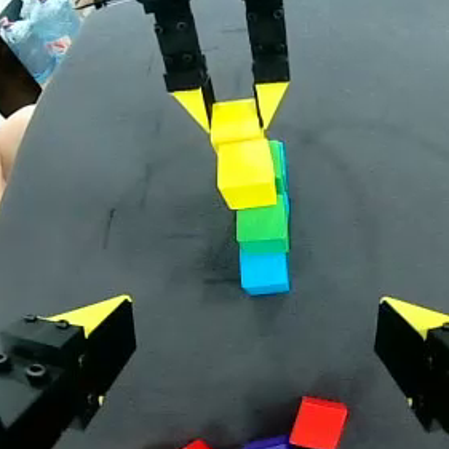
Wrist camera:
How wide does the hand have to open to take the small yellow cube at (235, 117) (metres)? 0.029 metres
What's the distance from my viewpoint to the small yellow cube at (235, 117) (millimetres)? 209 millimetres
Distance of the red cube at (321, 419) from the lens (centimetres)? 16.4 centimetres
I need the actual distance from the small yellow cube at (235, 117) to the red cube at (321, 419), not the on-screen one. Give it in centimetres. 19.8 centimetres
